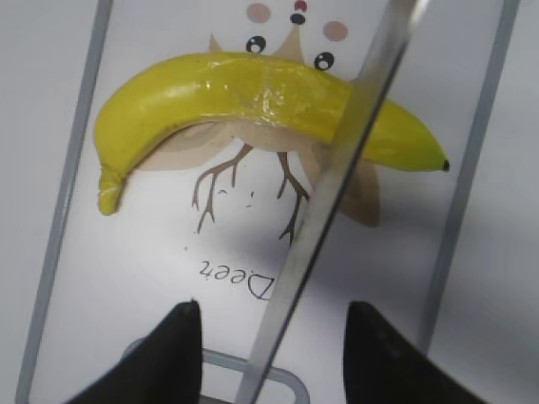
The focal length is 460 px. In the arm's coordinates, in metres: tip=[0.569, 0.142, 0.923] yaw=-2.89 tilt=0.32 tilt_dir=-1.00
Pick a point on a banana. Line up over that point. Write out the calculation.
Banana: pixel (233, 94)
Spot straight below the gripper: (294, 261)
Offset right in the picture ≈ -0.029 m
Offset up in the picture ≈ 0.083 m
Picture right, in the arm's axes = (cos(yaw), sin(yaw)) = (cos(-2.89), sin(-2.89)) = (-0.969, -0.249)
Picture up, in the arm's axes = (-sin(yaw), cos(yaw)) = (0.249, -0.969)
Move = offset right × picture right + offset up × picture up = -0.029 × (-0.969, -0.249) + 0.083 × (0.249, -0.969) = (0.049, -0.073) m
New position = tip + move = (0.569, 0.142) + (0.049, -0.073) = (0.618, 0.069) m
Length of the move = √(0.049² + (-0.073)²) = 0.088 m
Lined up before the move (within 0.02 m)? 0.088 ≥ 0.02, so no
